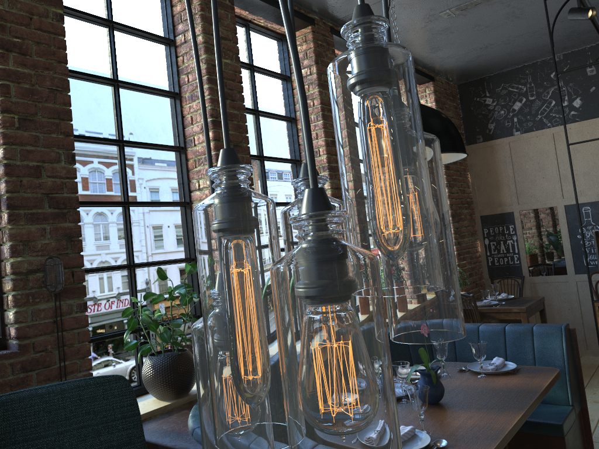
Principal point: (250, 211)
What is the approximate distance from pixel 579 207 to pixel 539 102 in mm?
1260

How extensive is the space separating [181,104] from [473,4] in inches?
95.2

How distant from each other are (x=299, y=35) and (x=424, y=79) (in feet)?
7.47

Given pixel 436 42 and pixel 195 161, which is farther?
pixel 436 42

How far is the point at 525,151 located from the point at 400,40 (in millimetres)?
2291

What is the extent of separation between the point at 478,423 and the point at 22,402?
72.7 inches

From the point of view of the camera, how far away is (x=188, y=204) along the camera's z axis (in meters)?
3.13

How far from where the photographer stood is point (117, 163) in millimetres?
2828

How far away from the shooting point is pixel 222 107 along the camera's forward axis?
0.49m

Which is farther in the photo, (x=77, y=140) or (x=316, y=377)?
(x=77, y=140)

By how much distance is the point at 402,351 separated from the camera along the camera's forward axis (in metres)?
3.69

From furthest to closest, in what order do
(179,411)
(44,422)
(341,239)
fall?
1. (179,411)
2. (44,422)
3. (341,239)

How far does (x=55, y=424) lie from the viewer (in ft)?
5.96

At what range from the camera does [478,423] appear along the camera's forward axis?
7.29 ft

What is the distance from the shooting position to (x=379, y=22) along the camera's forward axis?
1.53 feet

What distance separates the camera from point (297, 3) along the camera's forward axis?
12.7 ft

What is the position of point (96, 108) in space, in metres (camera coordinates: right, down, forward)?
(-0.83, -0.55, 2.77)

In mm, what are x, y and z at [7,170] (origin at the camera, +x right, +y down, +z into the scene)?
(-978, -164, 2076)

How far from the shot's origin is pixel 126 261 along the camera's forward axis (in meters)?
2.78

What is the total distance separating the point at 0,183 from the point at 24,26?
27.3 inches

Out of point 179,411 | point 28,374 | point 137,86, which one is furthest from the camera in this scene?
point 137,86

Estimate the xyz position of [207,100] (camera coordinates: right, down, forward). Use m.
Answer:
(-0.26, -0.66, 3.04)

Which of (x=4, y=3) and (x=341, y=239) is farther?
(x=4, y=3)
